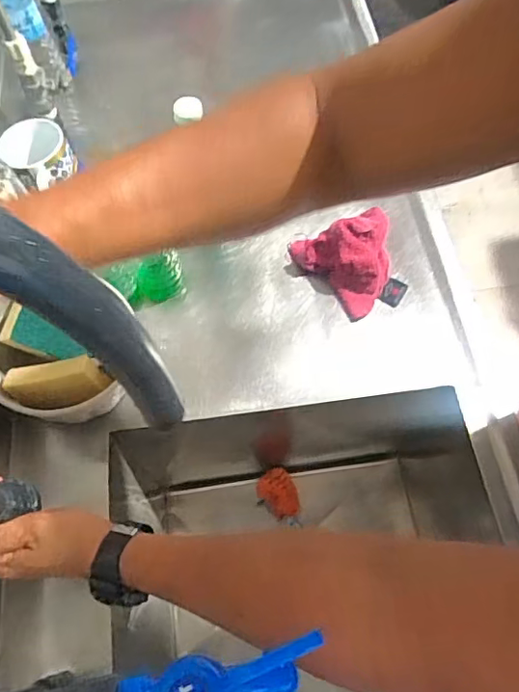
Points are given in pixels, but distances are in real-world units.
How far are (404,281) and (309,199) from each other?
1.293ft

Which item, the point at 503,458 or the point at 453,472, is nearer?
the point at 503,458

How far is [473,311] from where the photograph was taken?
5.454 feet

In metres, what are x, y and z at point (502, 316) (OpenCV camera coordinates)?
(0.721, -0.087, 1.622)

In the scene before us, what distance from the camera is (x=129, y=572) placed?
461mm

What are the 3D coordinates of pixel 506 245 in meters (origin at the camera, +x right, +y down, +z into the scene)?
(0.745, -0.304, 1.644)

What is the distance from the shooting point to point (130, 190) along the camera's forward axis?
1.125 ft

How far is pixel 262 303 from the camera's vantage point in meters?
0.725

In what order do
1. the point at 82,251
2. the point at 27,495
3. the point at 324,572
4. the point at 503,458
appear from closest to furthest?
the point at 82,251 → the point at 324,572 → the point at 27,495 → the point at 503,458

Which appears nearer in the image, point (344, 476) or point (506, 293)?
point (344, 476)

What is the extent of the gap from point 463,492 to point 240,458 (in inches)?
15.17

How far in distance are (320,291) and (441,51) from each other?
0.428 metres

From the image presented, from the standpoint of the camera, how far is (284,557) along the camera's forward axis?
0.391 m

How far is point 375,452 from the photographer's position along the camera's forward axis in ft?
3.167

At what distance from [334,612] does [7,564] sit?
0.917 ft

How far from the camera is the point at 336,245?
2.320ft

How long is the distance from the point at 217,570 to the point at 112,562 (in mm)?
115

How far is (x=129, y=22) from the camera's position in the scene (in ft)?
3.249

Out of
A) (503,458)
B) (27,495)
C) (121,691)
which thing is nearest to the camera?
(121,691)

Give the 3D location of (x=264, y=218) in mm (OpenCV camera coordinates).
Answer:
(4, -89, 381)

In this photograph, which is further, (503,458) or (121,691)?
(503,458)

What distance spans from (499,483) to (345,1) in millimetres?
919

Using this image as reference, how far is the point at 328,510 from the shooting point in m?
0.942
